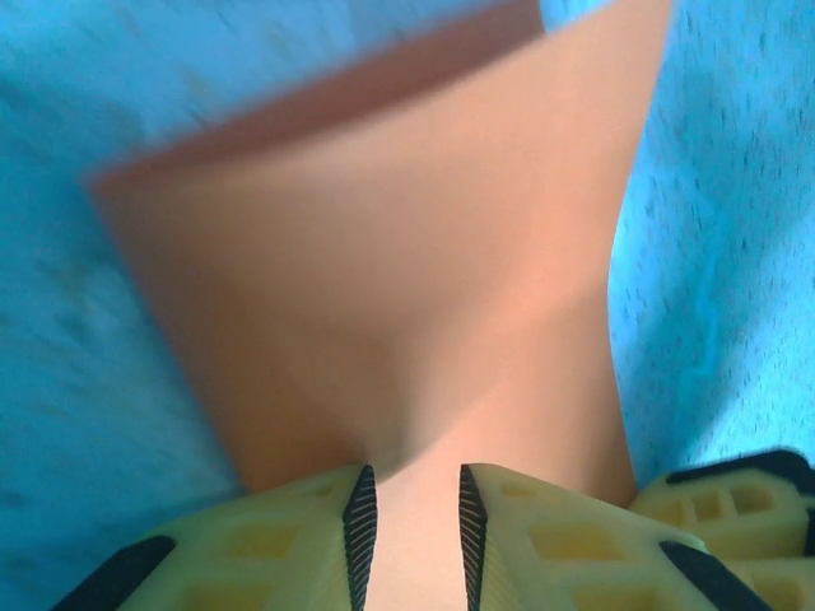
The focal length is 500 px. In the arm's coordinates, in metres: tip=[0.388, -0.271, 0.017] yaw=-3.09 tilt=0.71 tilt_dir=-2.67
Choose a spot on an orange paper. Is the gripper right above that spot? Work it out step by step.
Orange paper: at (382, 255)
Going straight down, the gripper lands at: (394, 472)
Offset right in the picture ≈ -0.003 m
Offset up in the picture ≈ 0.043 m
Picture right, in the arm's axes = (cos(yaw), sin(yaw)) = (cos(-3.09), sin(-3.09)) = (-0.999, -0.052)
Picture up, in the arm's axes = (-sin(yaw), cos(yaw)) = (0.052, -0.999)
Move = offset right · picture right + offset up · picture up = -0.003 · (-0.999, -0.052) + 0.043 · (0.052, -0.999) = (0.005, -0.043) m
New position = tip + move = (0.388, -0.271) + (0.005, -0.043) = (0.393, -0.314) m
Length of the move = √(0.005² + (-0.043)²) = 0.043 m
Lined up (within 0.02 m)? 0.043 ≥ 0.02, so no
